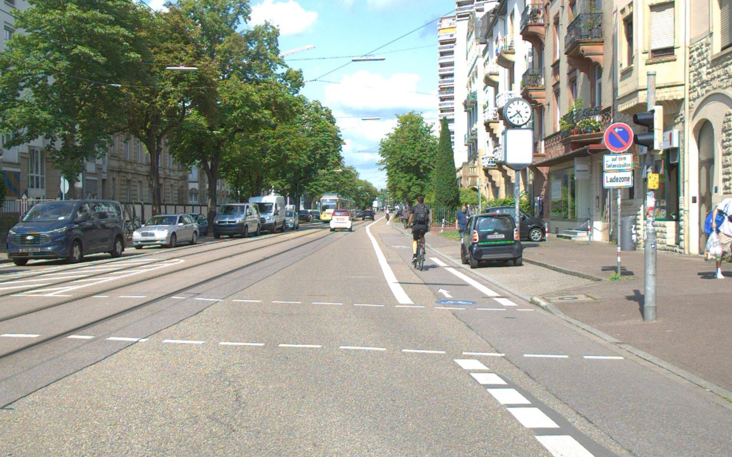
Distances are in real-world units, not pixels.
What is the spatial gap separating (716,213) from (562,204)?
22372mm

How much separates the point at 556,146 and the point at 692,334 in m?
30.4

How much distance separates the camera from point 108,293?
13.2 metres

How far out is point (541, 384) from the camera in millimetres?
6630

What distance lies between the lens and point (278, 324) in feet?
32.4

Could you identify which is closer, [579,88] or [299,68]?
[579,88]

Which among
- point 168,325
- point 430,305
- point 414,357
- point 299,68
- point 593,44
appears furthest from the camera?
point 299,68

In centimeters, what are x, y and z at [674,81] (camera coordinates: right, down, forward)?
(894, -407, 2148)

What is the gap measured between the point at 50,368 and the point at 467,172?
64.5 metres

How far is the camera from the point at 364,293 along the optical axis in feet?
45.7

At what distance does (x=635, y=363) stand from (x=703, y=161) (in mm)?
15292

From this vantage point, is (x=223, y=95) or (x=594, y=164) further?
(x=223, y=95)

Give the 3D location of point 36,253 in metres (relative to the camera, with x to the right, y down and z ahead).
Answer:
(-9.99, 0.72, 22.07)

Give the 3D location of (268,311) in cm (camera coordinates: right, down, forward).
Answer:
(-150, 122, 1135)

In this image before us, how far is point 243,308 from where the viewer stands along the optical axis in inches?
456

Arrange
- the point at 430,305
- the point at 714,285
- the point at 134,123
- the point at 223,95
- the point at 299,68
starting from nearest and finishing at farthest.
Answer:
the point at 430,305 → the point at 714,285 → the point at 134,123 → the point at 223,95 → the point at 299,68

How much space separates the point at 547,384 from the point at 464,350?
167 centimetres

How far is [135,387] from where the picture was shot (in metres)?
6.30

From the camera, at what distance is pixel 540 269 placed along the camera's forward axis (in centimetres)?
1913

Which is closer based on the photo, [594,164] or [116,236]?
[116,236]

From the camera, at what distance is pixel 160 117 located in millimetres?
41783

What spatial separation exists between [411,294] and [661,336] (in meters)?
5.43

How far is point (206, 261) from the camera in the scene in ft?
69.9
